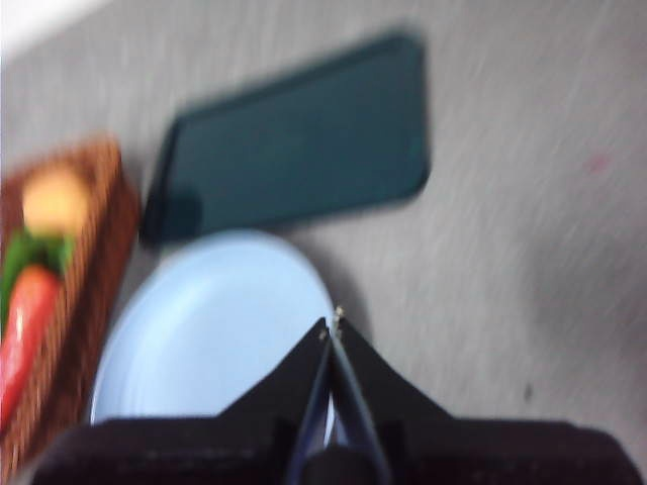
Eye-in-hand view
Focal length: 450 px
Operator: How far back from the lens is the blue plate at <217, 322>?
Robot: 34.2 centimeters.
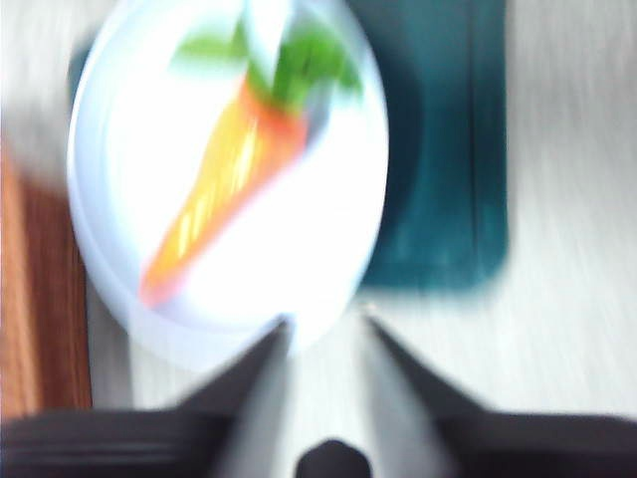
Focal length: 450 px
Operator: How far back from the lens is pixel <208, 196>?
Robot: 21.2 centimeters.
